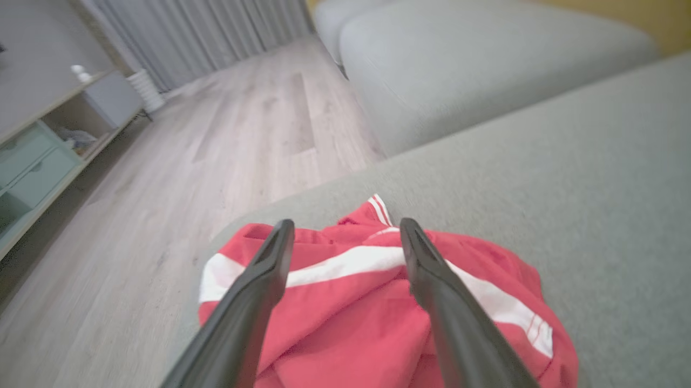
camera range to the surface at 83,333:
83.9 cm
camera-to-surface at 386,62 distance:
74.0 cm
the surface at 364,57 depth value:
87.8 cm
